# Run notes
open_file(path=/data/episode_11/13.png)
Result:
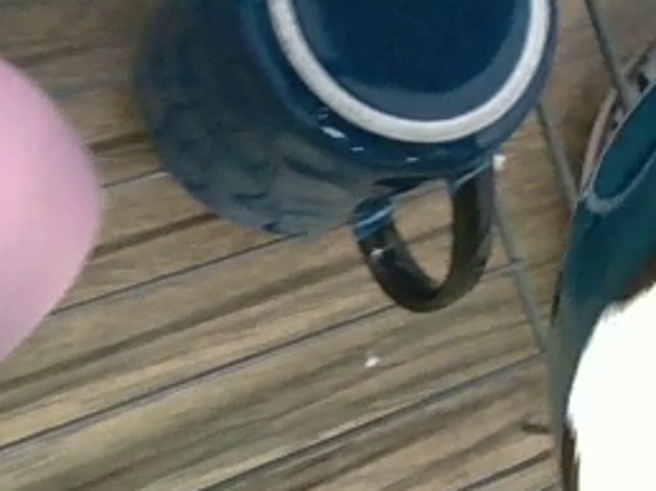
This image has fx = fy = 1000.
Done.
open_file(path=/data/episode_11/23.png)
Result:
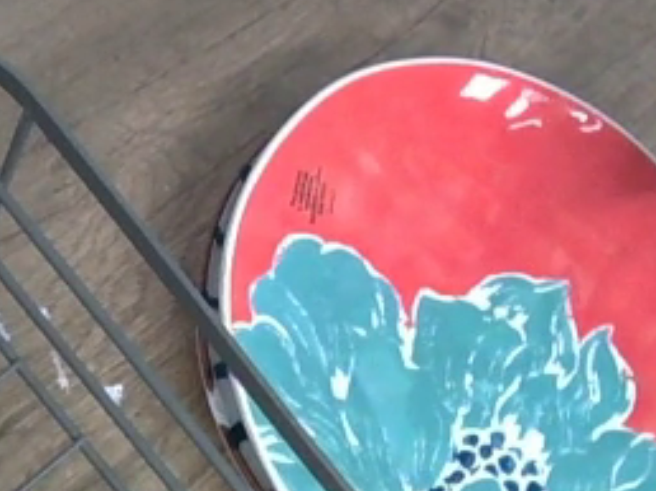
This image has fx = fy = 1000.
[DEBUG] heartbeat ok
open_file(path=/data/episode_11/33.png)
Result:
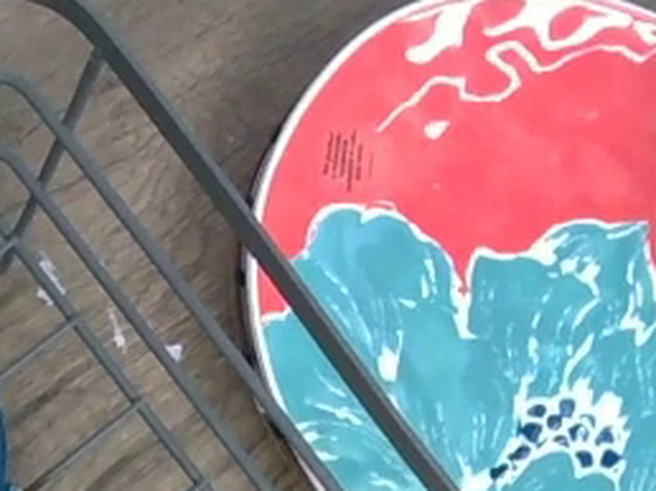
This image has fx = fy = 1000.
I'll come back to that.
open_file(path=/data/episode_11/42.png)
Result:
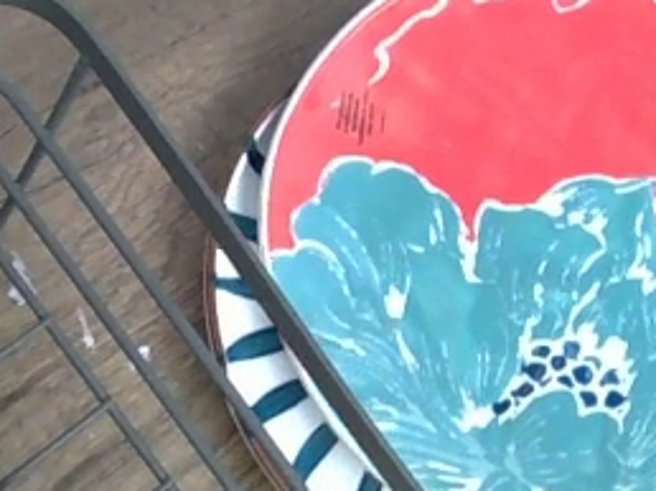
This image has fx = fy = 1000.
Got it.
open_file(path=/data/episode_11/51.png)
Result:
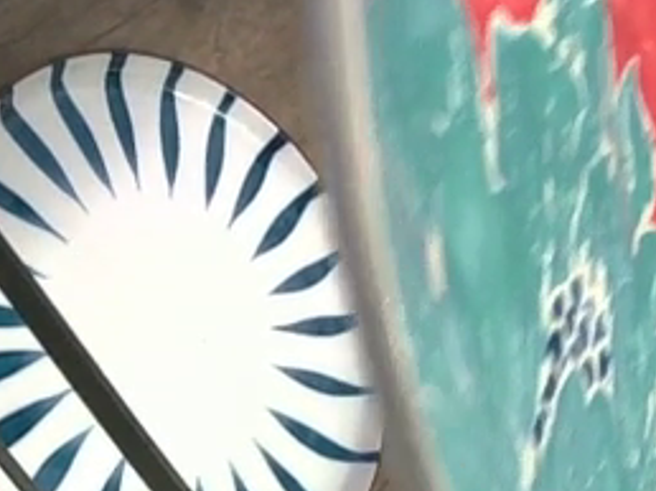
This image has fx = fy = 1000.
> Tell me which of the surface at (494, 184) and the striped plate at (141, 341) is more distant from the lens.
The striped plate at (141, 341), it's more distant.
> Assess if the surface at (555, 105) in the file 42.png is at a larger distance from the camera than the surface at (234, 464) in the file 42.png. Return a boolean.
true
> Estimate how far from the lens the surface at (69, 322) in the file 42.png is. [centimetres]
Depth: 31.6cm.
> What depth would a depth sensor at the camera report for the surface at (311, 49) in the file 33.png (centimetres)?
Roughly 37.3cm.
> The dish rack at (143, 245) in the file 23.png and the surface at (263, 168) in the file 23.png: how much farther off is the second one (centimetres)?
by 10.9cm
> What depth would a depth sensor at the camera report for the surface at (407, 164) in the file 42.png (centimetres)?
It's 36.3cm away.
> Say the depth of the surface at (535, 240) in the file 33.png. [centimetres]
Roughly 35.4cm.
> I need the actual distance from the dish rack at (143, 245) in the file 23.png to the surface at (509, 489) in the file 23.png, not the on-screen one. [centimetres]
Estimated: 18.6cm.
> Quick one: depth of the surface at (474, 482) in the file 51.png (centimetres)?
The camera is 14.8cm from the surface at (474, 482) in the file 51.png.
